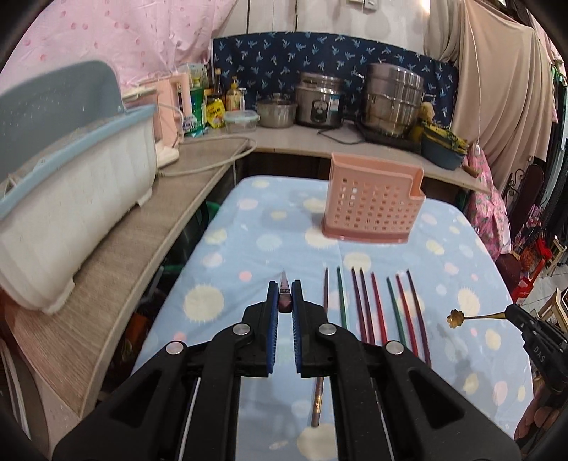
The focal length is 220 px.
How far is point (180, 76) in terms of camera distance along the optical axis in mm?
482

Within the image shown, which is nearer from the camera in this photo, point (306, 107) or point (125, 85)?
point (125, 85)

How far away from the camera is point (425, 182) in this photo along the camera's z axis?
2.595 ft

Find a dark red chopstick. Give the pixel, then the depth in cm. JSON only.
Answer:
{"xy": [284, 298], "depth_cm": 11.6}

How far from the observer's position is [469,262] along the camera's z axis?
354 mm

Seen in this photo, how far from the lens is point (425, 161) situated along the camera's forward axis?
76.1 cm

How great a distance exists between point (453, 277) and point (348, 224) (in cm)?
24.5

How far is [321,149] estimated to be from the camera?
70.2 cm

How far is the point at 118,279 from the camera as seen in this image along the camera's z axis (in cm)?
22.6

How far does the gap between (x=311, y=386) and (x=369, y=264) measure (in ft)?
0.745

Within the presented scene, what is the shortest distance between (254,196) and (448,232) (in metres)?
0.494

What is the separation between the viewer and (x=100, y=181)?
0.220 metres

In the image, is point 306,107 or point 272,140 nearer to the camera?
point 272,140

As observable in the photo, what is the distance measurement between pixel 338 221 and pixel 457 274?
276 millimetres

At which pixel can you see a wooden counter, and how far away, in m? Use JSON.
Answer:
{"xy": [124, 248], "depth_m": 0.270}

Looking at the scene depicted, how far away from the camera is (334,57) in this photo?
879 mm

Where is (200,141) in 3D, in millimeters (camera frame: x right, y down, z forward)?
(-281, -295, 651)

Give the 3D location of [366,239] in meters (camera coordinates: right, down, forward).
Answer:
(0.157, 0.020, 0.401)

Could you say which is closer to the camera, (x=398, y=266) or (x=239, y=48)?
(x=398, y=266)
